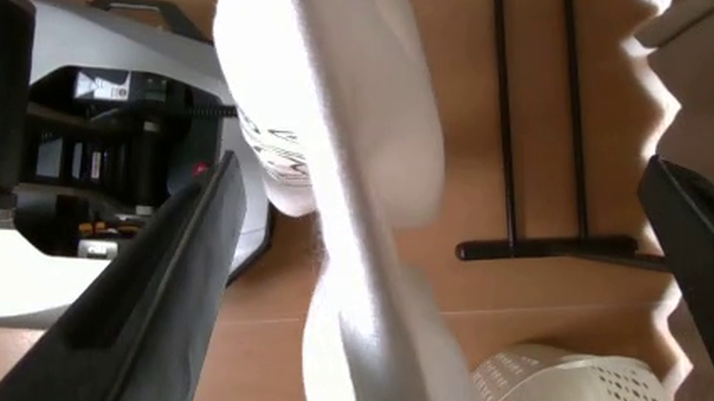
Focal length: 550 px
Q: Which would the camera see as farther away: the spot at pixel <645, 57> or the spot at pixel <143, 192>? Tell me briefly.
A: That's the spot at pixel <645, 57>.
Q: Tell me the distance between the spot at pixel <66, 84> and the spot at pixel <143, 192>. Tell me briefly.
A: Just about 9.6 inches.
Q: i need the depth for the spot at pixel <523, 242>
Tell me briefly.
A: The depth is 45.4 inches.
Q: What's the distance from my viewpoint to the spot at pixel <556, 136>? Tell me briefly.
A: It's 46.0 inches away.
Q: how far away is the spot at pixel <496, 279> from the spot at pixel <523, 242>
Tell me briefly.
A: Straight line: 3.9 inches.
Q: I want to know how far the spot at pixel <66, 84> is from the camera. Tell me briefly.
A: Estimated at 40.6 inches.
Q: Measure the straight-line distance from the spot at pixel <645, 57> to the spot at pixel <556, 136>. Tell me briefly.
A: The distance is about 11.0 inches.
